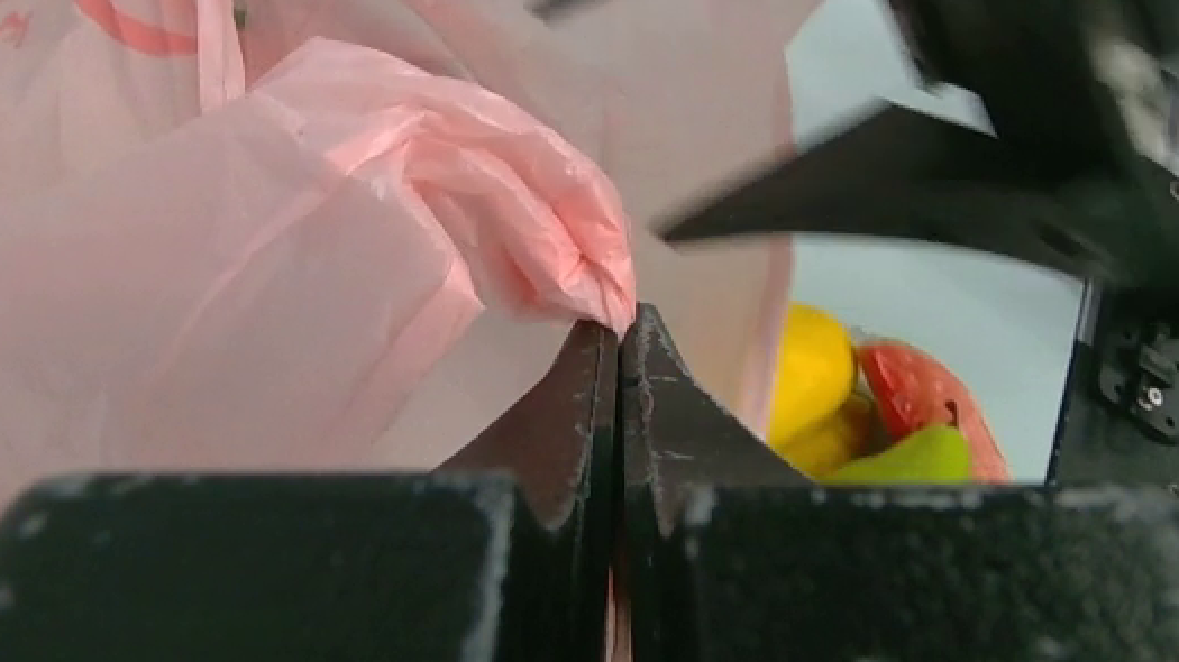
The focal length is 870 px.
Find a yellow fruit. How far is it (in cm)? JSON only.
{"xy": [818, 362], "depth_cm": 38.2}
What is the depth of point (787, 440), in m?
0.384
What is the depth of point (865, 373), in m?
0.396
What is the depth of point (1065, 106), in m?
0.177
